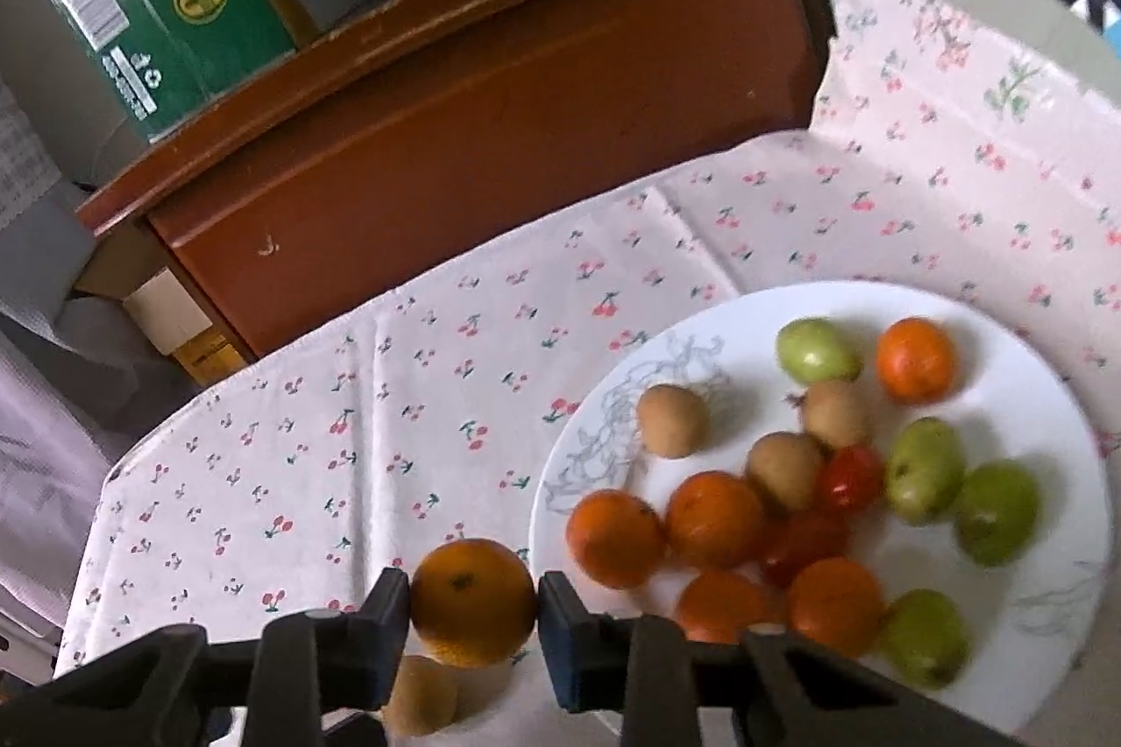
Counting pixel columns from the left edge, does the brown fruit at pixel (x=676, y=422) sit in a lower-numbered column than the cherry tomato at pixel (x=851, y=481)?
yes
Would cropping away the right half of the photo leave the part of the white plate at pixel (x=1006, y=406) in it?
no
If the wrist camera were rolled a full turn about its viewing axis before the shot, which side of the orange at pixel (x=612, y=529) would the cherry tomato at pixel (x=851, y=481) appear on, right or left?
right
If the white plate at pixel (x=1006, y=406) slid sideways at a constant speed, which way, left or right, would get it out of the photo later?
left
